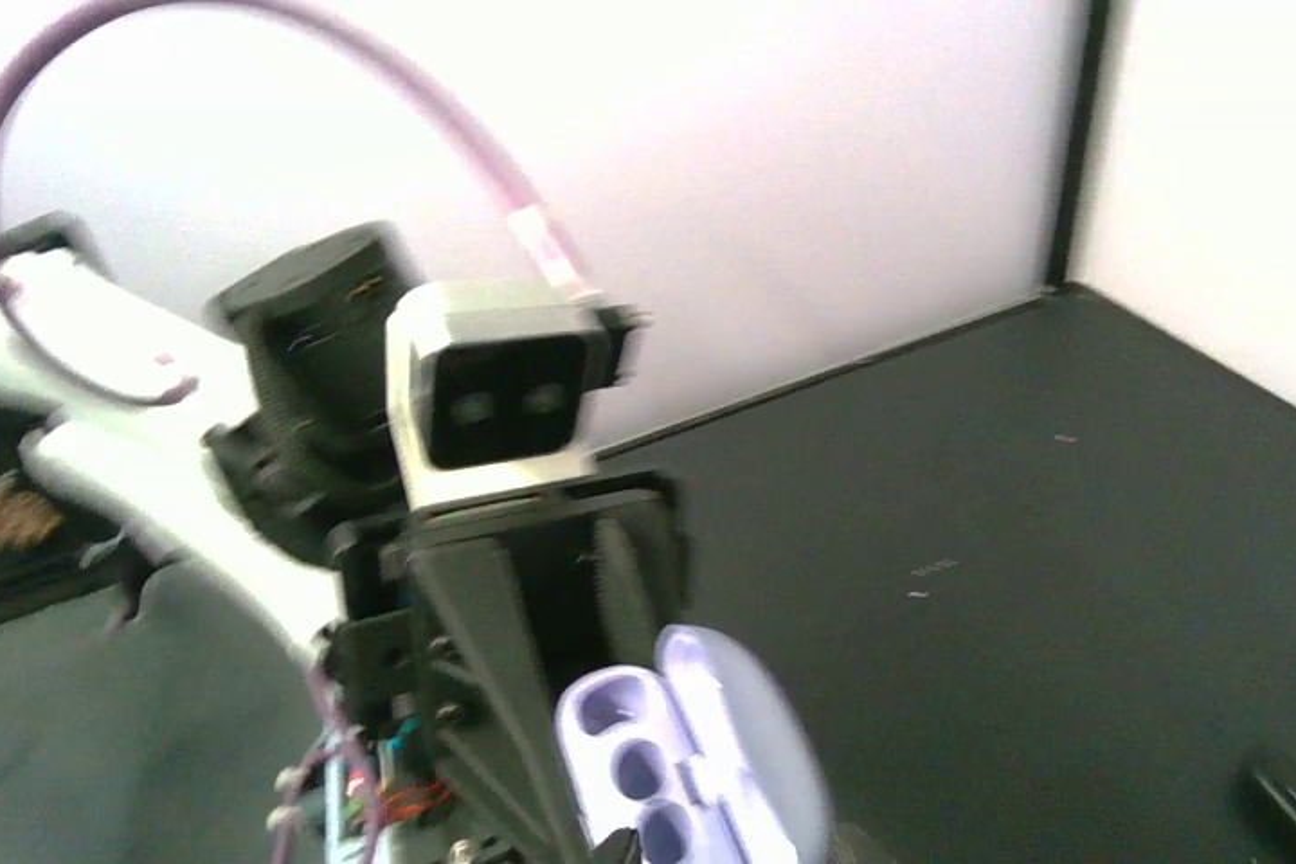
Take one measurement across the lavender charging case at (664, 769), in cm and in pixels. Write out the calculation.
Actual size ~ 5.0 cm
Edges: (577, 796), (799, 728)
Size in pixels = sqrt((799 - 577)**2 + (796 - 728)**2) = 232 px
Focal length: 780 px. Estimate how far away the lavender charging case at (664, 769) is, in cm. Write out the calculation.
Depth = focal length * actual size / size in pixels = 780 * 5.0 / 232 = 16.8 cm
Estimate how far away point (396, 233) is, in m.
0.649
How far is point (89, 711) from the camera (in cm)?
60.2
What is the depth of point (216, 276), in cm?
61.6
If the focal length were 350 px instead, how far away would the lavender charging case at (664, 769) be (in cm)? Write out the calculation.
Depth = focal length * actual size / size in pixels = 350 * 5.0 / 232 = 7.5 cm
